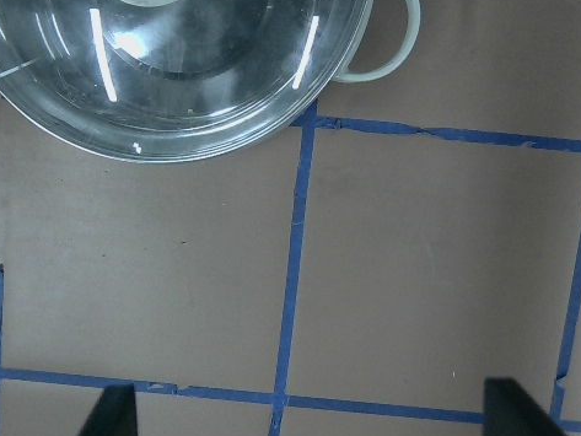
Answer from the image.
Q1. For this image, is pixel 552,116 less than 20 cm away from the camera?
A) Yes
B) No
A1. B

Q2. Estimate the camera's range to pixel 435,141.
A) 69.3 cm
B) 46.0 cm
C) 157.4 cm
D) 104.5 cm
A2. B

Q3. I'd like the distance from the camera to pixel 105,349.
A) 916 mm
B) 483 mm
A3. B

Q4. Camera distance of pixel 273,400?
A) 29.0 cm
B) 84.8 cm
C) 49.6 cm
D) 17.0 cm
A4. C

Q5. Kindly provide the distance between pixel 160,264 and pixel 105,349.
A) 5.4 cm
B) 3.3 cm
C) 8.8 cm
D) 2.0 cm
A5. C

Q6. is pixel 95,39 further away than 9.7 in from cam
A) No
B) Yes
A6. B

